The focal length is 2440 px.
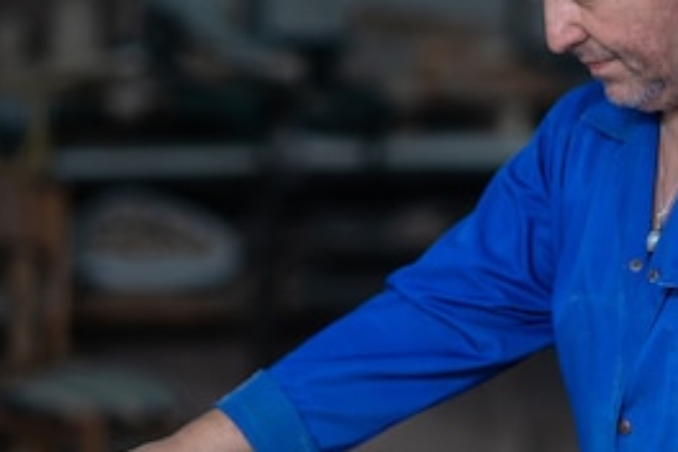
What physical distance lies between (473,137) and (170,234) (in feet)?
3.78

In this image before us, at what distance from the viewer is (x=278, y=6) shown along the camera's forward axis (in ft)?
29.5

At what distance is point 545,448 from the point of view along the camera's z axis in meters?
7.63

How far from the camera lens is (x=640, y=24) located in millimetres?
2443

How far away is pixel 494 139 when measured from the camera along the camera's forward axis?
334 inches

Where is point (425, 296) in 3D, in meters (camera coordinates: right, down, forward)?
(0.10, 0.08, 2.88)

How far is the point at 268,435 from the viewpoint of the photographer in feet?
9.21

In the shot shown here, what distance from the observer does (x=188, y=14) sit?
855 cm

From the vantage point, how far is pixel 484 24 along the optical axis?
9137 mm

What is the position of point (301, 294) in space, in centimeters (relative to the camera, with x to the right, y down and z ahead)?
(-13, 23, 829)

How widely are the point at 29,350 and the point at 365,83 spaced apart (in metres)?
2.65

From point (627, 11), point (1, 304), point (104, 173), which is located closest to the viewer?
point (627, 11)

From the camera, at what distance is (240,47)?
8.12 m

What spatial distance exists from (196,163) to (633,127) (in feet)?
18.7

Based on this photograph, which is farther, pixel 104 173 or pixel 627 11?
pixel 104 173

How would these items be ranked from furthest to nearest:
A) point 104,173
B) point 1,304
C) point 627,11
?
point 104,173 → point 1,304 → point 627,11

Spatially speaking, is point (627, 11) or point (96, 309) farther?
point (96, 309)

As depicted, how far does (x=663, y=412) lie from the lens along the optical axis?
8.21 ft

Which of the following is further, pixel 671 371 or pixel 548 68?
pixel 548 68

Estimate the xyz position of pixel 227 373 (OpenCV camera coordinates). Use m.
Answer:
(-0.38, 0.51, 8.41)

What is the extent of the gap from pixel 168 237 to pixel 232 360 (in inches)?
24.8

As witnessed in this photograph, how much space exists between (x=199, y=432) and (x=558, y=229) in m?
0.48

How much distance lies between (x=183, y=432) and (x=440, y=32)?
599 centimetres
